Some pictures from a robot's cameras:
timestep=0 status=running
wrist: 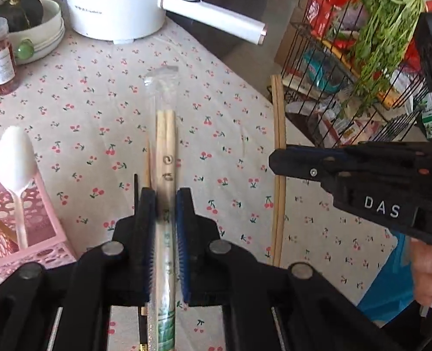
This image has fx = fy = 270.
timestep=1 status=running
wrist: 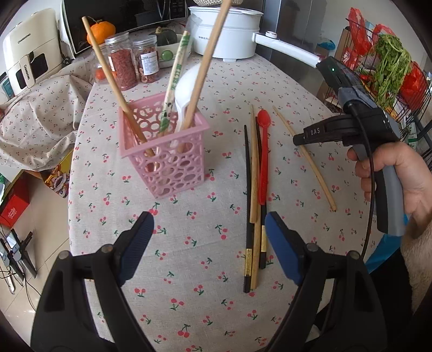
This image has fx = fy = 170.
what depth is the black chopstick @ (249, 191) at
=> The camera depth at the black chopstick @ (249, 191) is 20.7 centimeters.
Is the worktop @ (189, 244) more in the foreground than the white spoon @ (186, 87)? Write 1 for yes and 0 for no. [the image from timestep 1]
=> 0
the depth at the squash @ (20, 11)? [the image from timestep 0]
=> Along the camera's viewing axis, the squash @ (20, 11) is 29.4 centimeters out.
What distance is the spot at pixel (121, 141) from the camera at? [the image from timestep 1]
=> The distance between the lens and the spot at pixel (121, 141) is 12.3 centimeters.
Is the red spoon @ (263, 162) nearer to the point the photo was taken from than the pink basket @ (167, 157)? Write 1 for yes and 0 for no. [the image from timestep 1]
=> 0
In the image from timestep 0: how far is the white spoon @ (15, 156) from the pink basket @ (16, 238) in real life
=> The pink basket @ (16, 238) and the white spoon @ (15, 156) sit about 8.7 centimeters from each other.
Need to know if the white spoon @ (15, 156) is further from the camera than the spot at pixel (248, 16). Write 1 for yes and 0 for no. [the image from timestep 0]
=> 0
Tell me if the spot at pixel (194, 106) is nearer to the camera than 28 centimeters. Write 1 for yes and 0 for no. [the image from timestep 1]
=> 1
